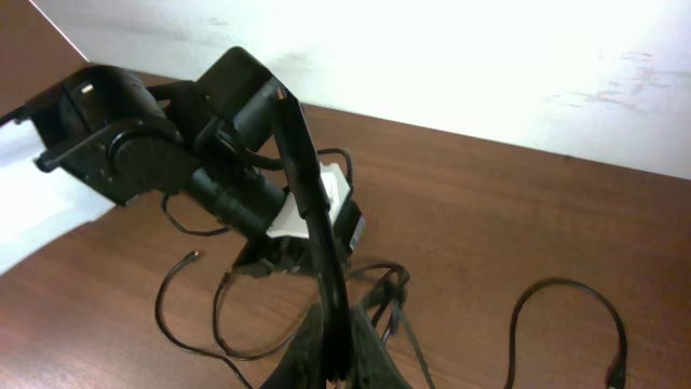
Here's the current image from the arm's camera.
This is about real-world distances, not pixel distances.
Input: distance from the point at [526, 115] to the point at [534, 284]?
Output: The distance separating the point at [526, 115] and the point at [534, 284] is roughly 27.3 cm.
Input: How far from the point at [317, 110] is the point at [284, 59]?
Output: Measured in 3D, the distance from the point at [284, 59] to the point at [317, 110] is 12.4 cm.
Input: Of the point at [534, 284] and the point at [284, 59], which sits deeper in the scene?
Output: Between the point at [534, 284] and the point at [284, 59], the greater distance from the camera belongs to the point at [284, 59].
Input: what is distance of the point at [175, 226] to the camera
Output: The point at [175, 226] lies at roughly 64.5 cm from the camera.
